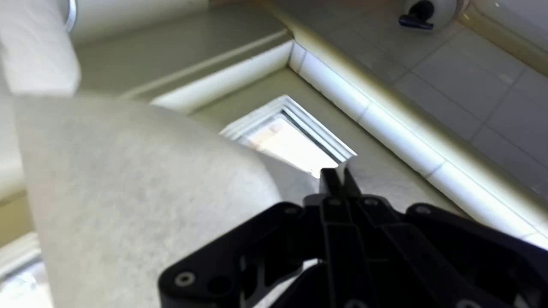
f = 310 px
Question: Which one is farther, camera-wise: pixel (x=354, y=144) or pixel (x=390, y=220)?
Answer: pixel (x=354, y=144)

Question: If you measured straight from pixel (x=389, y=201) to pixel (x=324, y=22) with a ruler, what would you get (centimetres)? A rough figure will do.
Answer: approximately 24 cm

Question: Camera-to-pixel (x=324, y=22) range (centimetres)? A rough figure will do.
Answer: approximately 42 cm

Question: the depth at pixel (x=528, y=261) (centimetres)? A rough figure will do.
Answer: approximately 9 cm

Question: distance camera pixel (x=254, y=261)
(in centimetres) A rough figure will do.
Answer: approximately 10 cm

